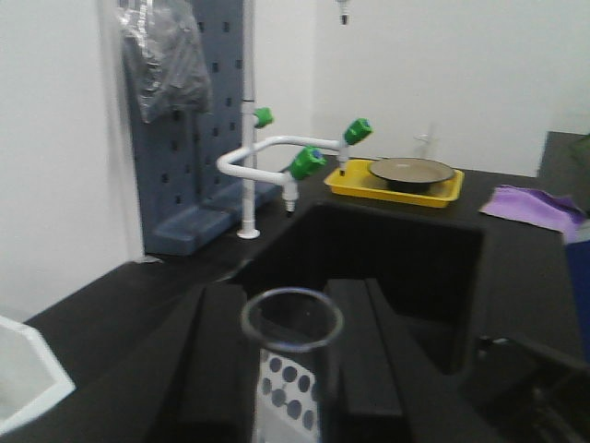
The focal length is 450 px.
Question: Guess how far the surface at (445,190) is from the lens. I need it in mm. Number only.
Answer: 1192

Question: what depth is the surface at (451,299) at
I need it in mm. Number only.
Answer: 1028

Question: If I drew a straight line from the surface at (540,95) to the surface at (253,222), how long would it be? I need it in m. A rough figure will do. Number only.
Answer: 0.88

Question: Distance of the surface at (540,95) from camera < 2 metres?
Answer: yes

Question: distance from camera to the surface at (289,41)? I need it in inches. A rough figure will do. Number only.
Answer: 52

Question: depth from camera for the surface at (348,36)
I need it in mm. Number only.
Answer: 1400

